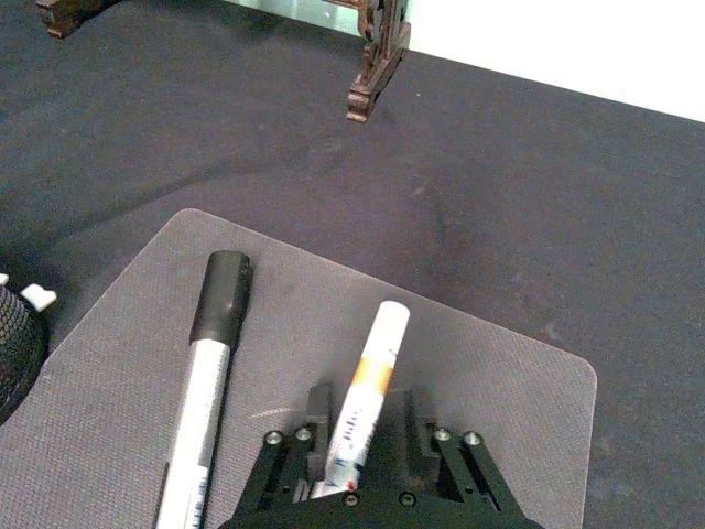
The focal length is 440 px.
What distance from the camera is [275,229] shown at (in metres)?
0.240

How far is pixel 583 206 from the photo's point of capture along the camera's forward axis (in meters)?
0.253

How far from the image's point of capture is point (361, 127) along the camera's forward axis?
11.33 inches

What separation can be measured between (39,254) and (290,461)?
189 millimetres

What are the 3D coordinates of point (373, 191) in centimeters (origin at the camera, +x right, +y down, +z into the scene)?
(1.4, -4.4, 25.7)

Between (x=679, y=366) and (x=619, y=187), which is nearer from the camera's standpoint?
(x=679, y=366)

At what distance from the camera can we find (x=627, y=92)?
0.981ft

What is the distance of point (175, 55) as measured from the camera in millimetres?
327

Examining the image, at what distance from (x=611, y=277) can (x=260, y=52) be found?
0.288m

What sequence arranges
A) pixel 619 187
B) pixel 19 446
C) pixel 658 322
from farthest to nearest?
pixel 619 187 > pixel 658 322 > pixel 19 446

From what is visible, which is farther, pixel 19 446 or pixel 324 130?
pixel 324 130

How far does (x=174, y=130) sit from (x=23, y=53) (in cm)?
15.3

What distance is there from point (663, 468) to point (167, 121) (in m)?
0.326

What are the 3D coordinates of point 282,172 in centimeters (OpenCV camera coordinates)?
(-4.1, -5.6, 26.4)

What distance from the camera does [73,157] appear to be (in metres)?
0.268

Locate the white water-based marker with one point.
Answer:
(375,358)

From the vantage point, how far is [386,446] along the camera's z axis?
0.584 feet

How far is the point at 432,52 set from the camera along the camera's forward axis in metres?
0.334
